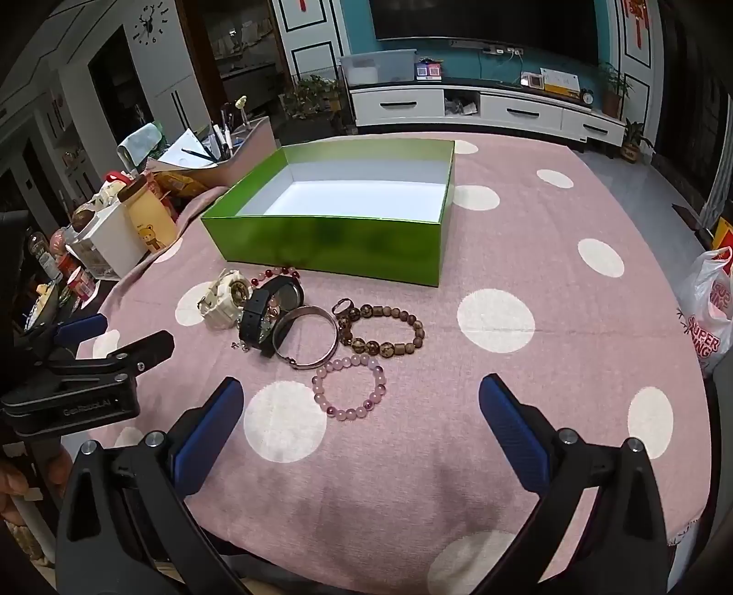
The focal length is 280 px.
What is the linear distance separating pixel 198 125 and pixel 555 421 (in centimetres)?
313.1

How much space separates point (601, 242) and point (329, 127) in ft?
5.695

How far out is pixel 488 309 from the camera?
23.7 cm

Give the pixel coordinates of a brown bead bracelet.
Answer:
(383,332)

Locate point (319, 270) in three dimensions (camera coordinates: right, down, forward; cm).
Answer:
(-4.6, -2.9, 29.9)

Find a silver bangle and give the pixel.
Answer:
[305,339]

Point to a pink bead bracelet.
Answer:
(351, 389)

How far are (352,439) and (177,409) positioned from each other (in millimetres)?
175

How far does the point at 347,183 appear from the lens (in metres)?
0.420

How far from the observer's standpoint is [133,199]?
0.331m

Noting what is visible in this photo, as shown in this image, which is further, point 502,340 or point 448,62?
point 448,62

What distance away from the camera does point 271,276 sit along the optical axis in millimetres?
312

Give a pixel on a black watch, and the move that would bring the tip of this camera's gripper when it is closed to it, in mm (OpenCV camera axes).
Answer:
(259, 316), offset (-83, -21, 85)

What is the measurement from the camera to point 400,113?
155.5 centimetres

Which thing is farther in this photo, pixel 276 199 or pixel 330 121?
pixel 330 121

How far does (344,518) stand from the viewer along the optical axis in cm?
14.7

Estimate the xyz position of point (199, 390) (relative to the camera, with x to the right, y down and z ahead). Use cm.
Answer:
(-15.5, 8.9, 22.7)

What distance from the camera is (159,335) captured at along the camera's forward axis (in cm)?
14.5

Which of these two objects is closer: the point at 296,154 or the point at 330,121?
the point at 296,154

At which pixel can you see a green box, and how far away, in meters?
(321, 250), 0.272 meters

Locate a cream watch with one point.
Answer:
(225, 302)

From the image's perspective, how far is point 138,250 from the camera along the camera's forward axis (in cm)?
40.9

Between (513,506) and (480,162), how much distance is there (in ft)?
1.593
